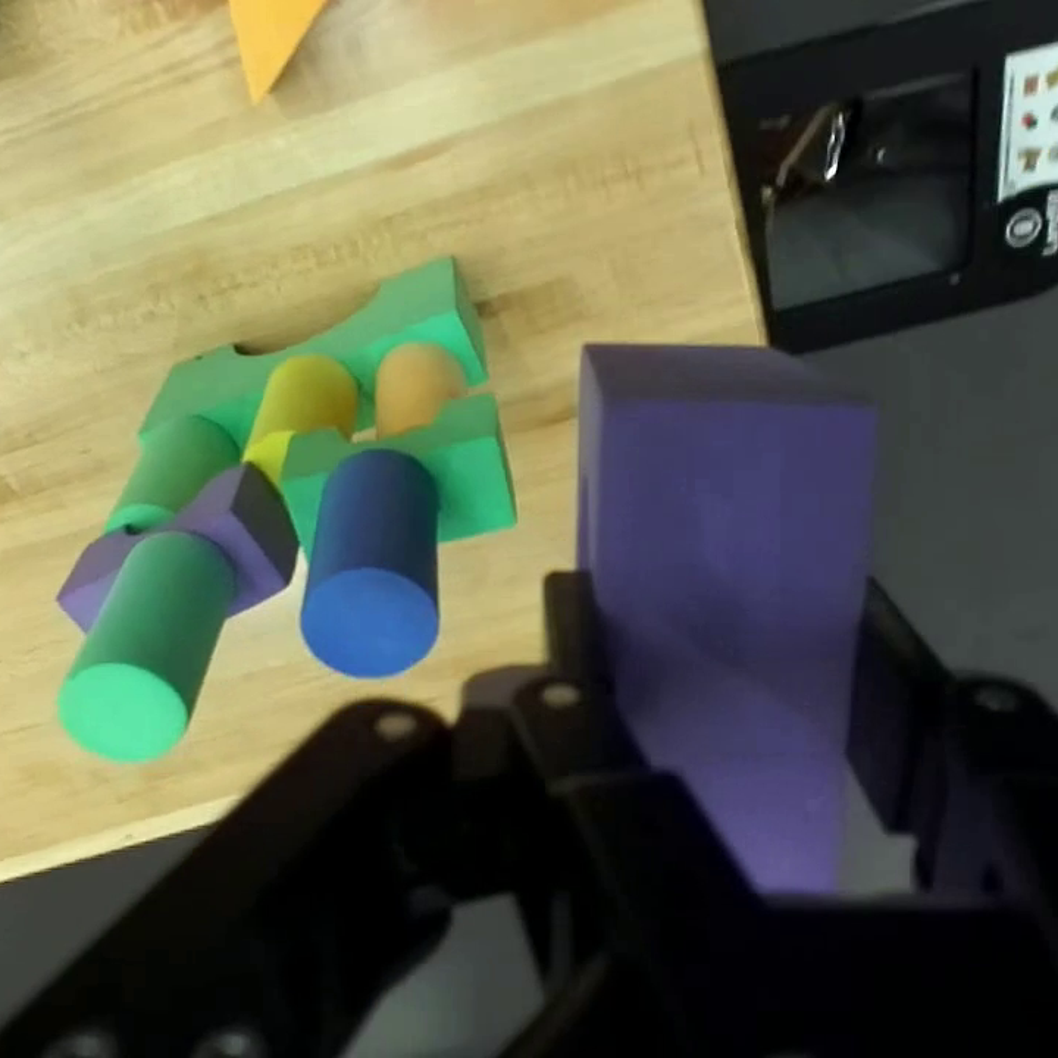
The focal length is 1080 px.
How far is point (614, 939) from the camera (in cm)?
8.4
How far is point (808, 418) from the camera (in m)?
0.146
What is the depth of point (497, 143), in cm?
49.0
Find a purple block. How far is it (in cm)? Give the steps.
Pixel: (729, 516)
Opposite edges: (602, 615), (857, 623)
Apparent size = sqrt((857 - 602)^2 + (623 - 615)^2) = 255 px
True size: about 3.7 cm
Distance from the camera = focal length * true size / apparent size = 1080 * 3.7 / 255 = 15.7 cm
